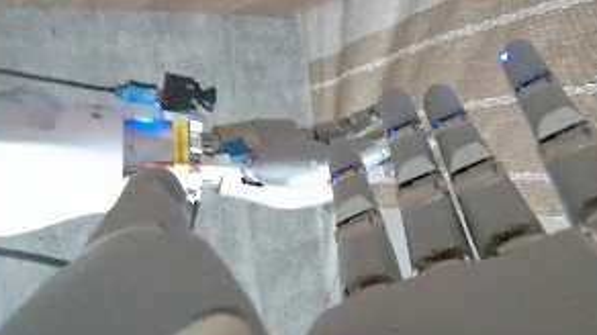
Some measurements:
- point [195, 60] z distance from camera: 93.5 centimetres
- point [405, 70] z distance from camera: 80.3 centimetres
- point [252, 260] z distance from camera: 105.2 centimetres
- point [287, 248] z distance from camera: 109.8 centimetres
